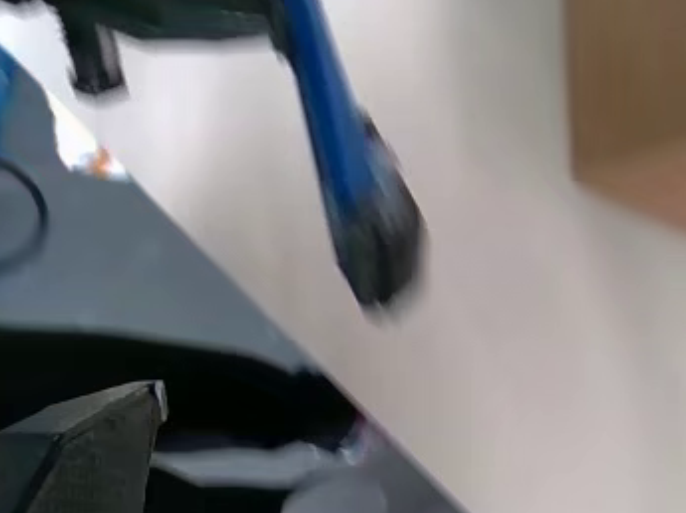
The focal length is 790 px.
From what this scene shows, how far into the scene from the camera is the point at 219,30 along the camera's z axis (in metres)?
0.181

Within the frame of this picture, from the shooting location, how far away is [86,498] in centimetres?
7.7

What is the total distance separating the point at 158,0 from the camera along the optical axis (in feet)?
0.592

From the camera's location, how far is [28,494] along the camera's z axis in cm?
6.7

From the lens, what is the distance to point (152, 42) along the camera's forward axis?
186 mm

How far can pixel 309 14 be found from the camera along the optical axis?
0.537 feet

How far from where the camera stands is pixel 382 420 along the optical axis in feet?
0.834

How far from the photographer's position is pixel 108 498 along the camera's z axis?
0.085 m
